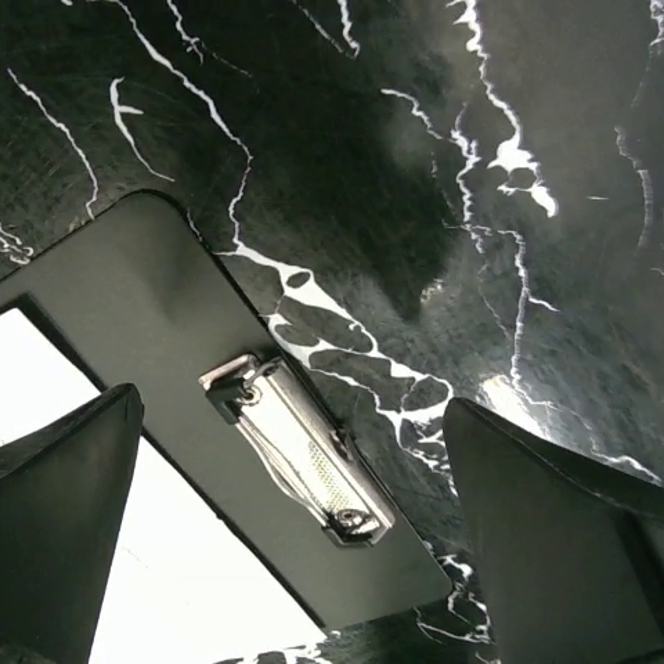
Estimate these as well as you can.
tool tip to the white sheet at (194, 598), distance please
15.3 centimetres
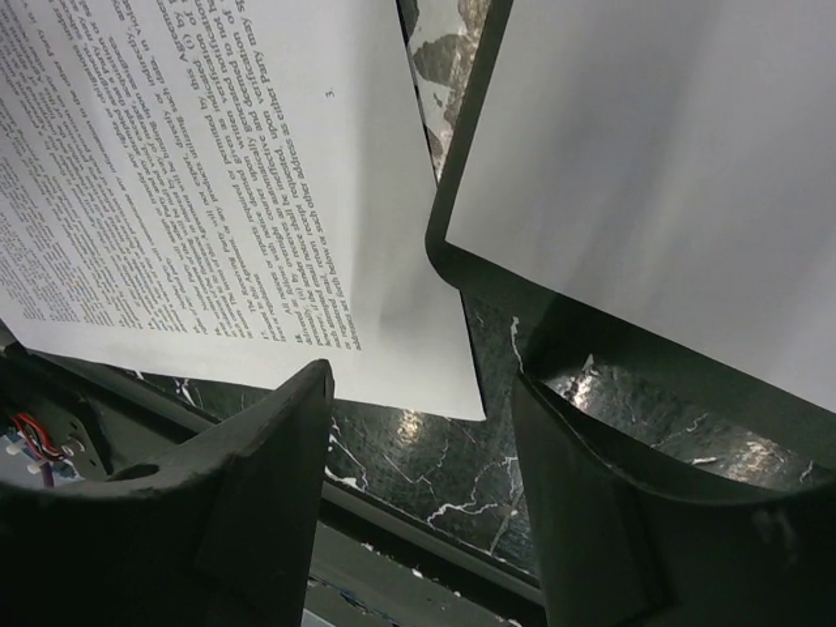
tool tip to the page at (218, 186), distance please
8.8 centimetres
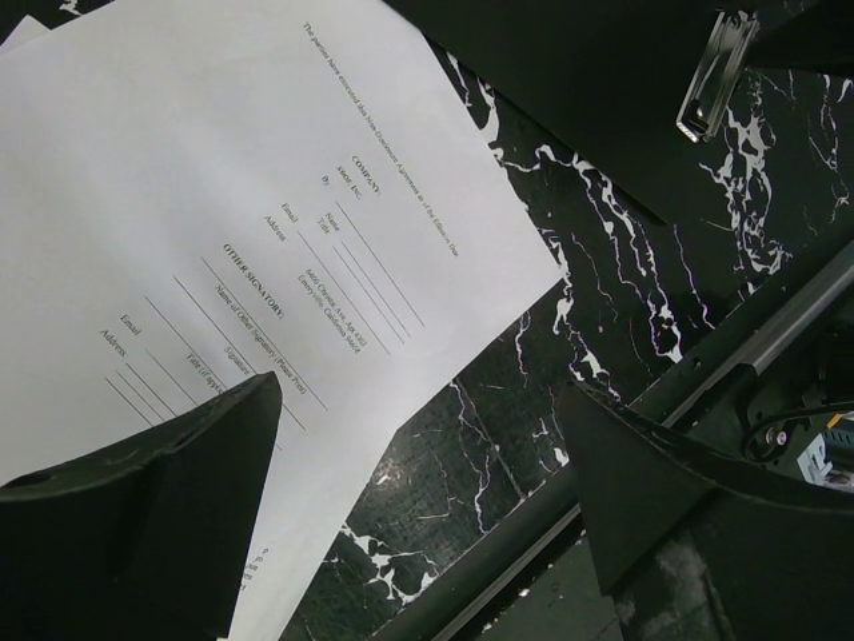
tool tip to the sheet at (259, 186), distance please
12.7 centimetres
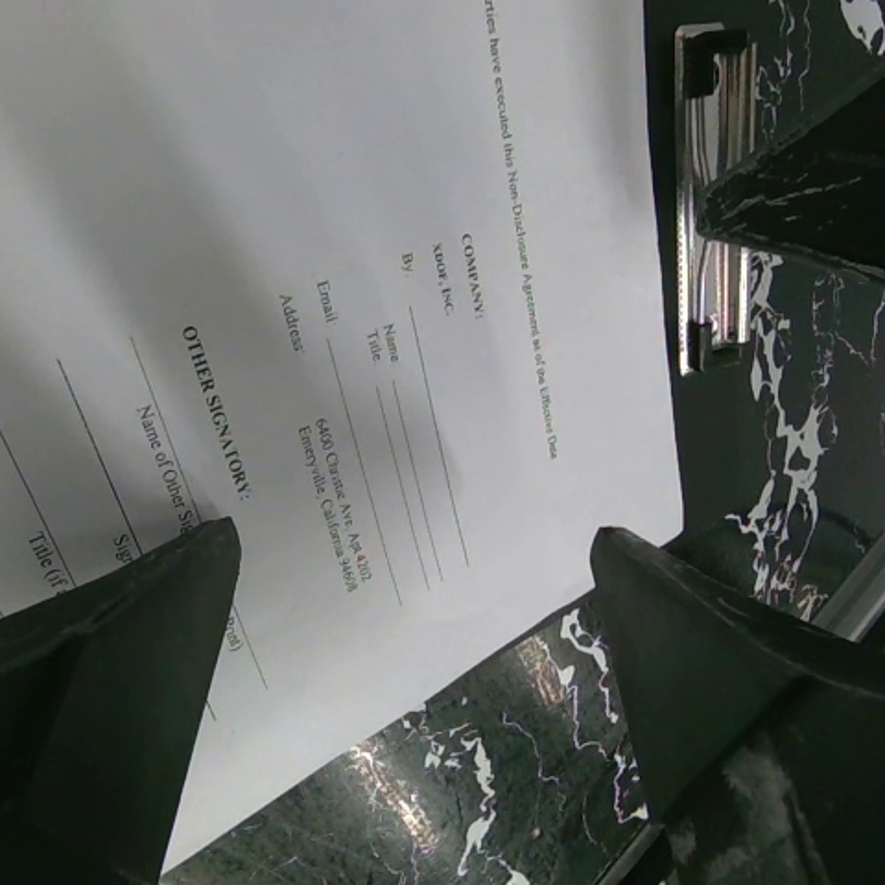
tool tip to the sheet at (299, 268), distance please
6.1 centimetres
